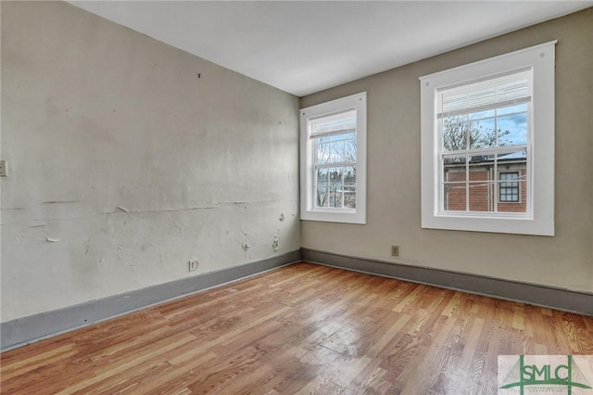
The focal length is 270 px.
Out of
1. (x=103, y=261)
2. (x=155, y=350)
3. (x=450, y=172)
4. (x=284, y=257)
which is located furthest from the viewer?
(x=284, y=257)

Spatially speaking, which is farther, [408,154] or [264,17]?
[408,154]

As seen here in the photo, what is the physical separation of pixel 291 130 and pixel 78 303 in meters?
3.18

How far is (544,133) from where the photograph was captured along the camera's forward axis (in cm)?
243

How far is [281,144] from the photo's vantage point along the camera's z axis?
13.1 ft

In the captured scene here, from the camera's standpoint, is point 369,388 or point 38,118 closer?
point 369,388

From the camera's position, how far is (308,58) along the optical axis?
10.1 ft

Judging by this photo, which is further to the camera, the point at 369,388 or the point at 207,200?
the point at 207,200

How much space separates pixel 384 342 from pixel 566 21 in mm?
3095

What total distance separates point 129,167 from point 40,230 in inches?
30.8

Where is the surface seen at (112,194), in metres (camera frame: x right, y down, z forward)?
(-1.59, -0.03, 2.36)

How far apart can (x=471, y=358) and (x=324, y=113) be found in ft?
10.7

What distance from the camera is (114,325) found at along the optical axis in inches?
85.4

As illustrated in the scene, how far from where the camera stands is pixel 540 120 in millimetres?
2451

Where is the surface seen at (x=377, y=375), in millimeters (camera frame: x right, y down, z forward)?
(463, 1013, 1557)

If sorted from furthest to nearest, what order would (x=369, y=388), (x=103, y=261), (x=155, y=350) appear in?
(x=103, y=261) → (x=155, y=350) → (x=369, y=388)

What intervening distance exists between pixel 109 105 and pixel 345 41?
2254 millimetres

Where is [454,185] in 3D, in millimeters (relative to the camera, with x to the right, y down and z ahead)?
(1745, -128, 3012)

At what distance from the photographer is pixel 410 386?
4.80 feet

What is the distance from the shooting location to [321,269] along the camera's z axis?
3.79 meters

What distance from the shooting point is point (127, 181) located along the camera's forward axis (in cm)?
245

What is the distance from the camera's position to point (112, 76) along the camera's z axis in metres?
2.37

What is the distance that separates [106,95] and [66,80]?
0.27m
